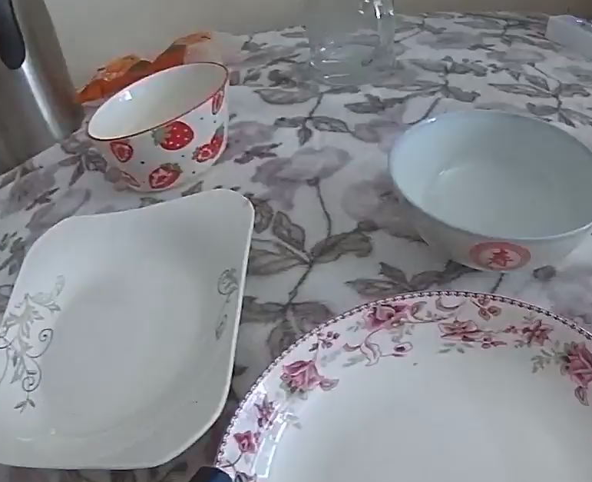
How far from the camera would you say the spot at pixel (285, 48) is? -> 52 cm or so.
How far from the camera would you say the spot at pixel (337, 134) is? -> 36 cm or so.
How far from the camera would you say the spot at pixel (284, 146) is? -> 36 cm or so.
